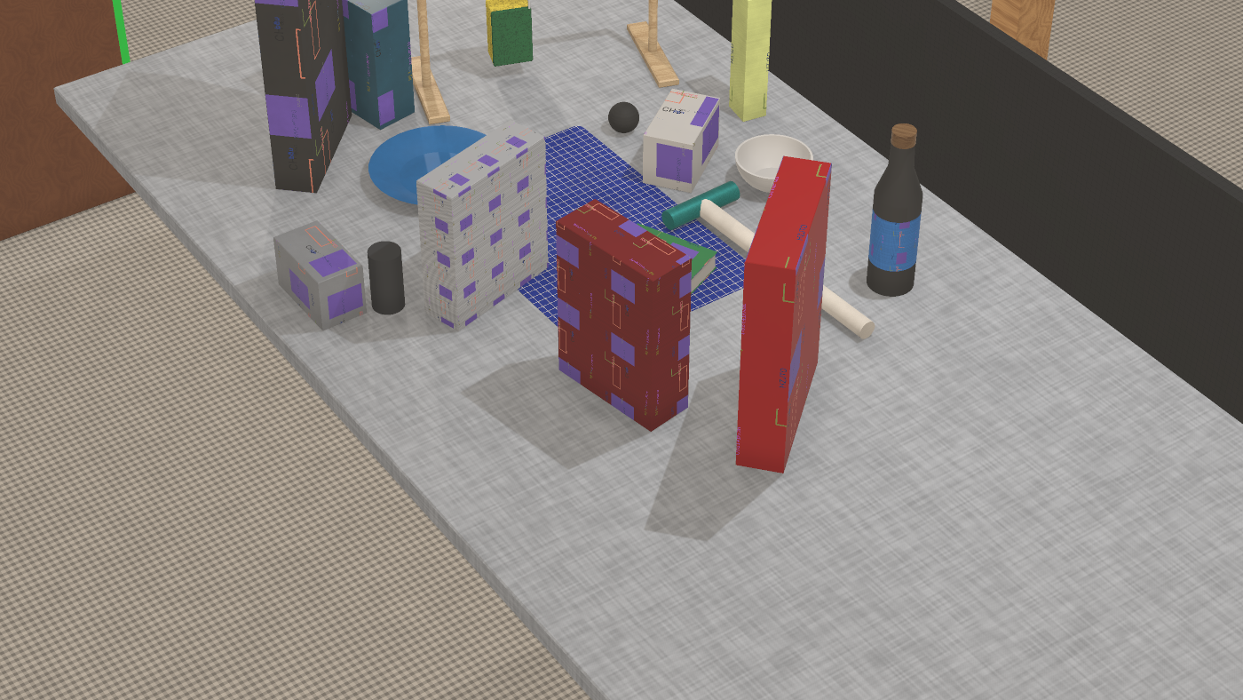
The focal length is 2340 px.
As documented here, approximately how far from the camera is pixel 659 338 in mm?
2662

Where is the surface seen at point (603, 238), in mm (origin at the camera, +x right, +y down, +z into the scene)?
(-21, -126, 2659)

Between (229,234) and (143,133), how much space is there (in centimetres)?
27.2

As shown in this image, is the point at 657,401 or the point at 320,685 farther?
the point at 320,685

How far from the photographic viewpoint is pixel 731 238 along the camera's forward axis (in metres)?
3.015

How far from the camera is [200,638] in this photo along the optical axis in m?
3.625

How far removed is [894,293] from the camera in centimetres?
293.8

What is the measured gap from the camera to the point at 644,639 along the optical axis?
2489 millimetres

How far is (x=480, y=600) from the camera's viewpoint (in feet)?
12.101

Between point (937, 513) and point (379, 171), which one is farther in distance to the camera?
point (379, 171)

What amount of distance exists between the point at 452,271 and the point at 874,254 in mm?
527

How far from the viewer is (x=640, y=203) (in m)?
3.091

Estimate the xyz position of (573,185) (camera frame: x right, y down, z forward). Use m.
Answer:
(-0.063, -0.219, 3.123)

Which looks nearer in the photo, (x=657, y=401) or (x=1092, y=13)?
(x=657, y=401)

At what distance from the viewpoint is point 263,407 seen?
404.2cm

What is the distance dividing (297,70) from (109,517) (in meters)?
1.136

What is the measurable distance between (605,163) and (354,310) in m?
0.452
